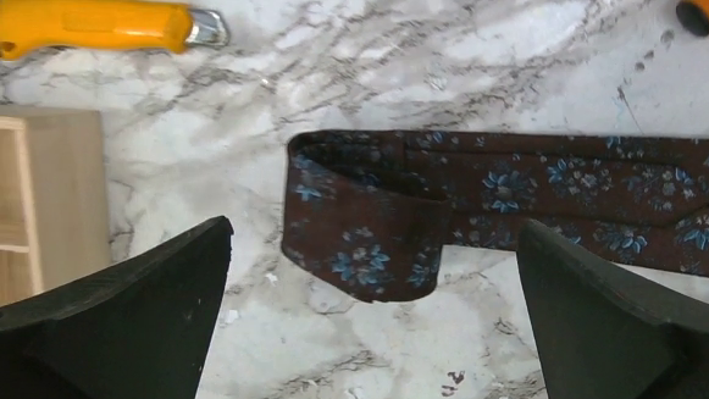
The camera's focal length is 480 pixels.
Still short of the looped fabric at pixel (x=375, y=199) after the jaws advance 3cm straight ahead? yep
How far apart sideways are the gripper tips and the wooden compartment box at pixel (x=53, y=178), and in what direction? About 18.7cm to the left.
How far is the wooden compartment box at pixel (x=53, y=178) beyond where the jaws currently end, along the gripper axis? The wooden compartment box at pixel (x=53, y=178) is 8.8cm ahead.
